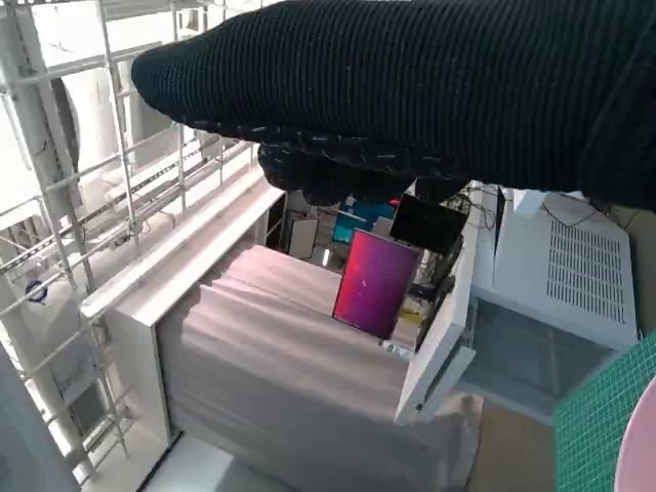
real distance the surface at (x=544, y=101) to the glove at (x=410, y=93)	0.8 in.
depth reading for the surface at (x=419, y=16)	2.7 in.
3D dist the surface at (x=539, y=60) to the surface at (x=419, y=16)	0.8 in.
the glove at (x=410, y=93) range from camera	2.8 in.
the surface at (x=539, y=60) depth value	2.5 in.
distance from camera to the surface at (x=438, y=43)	2.7 in.
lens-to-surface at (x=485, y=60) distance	2.6 in.
